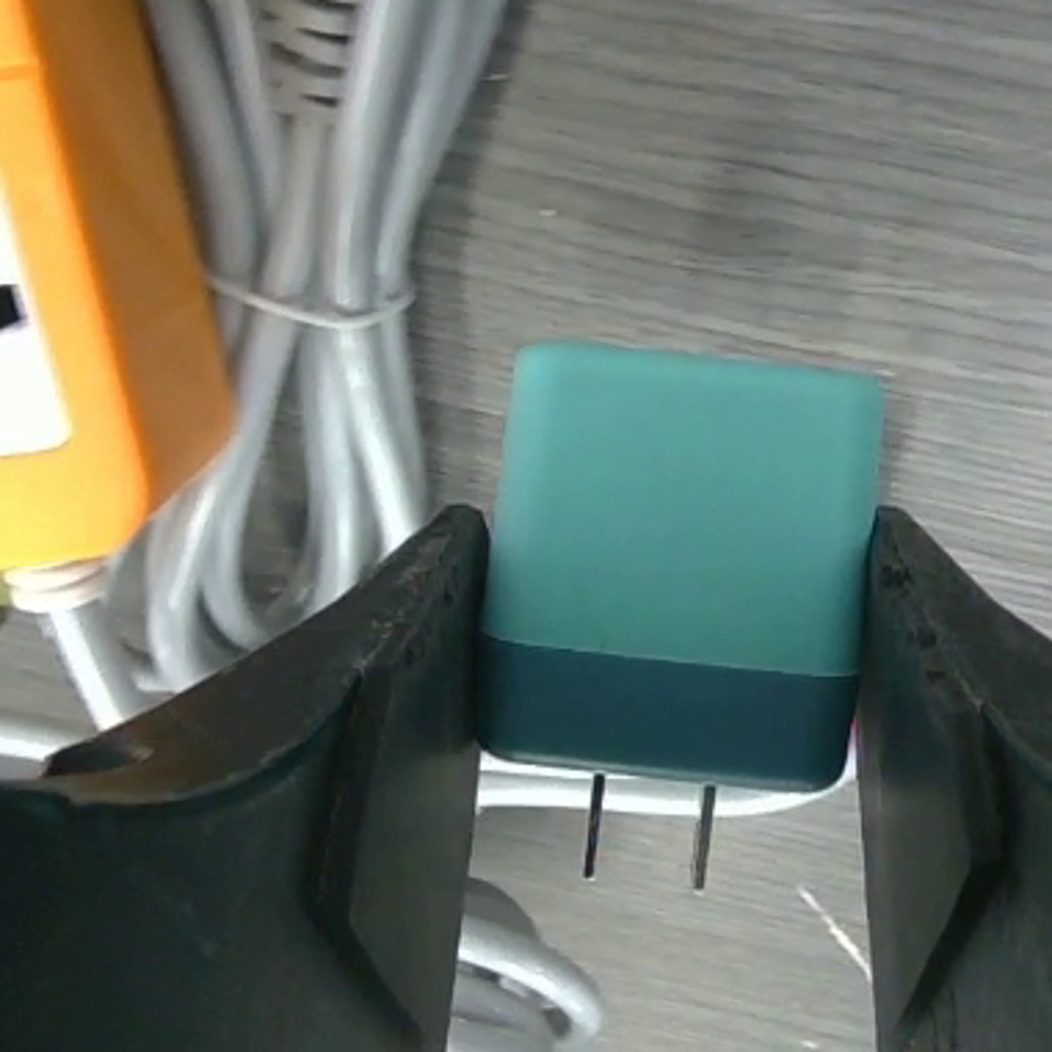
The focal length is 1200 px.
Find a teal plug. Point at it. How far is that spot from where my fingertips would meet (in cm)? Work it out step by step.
Where the fingertips would meet: at (658, 540), depth ≈ 14.9 cm
Teal plug: at (683, 514), depth ≈ 12.4 cm
Forward = object depth - fingertip depth = 12.4 - 14.9 = -2.5 cm
Right of the fingertips ≈ 0.3 cm
Down from the fingertips ≈ -0.6 cm
Distance = sqrt(forward^2 + right^2 + down^2) = sqrt((-2.5)^2 + 0.3^2 + (-0.6)^2) = 2.6 cm
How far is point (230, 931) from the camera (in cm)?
6.2
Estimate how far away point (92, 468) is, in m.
0.14
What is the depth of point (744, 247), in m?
0.18
